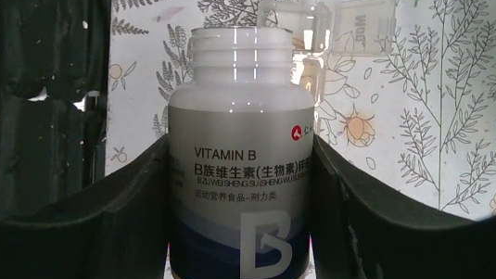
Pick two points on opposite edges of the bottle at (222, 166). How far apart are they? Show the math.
Actual size ≈ 4.4 cm
Endpoints: (171, 166), (310, 166)
Apparent size = 310 − 171 = 139 px
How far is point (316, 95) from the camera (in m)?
0.22
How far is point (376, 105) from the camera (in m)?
0.22
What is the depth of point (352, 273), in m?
0.08
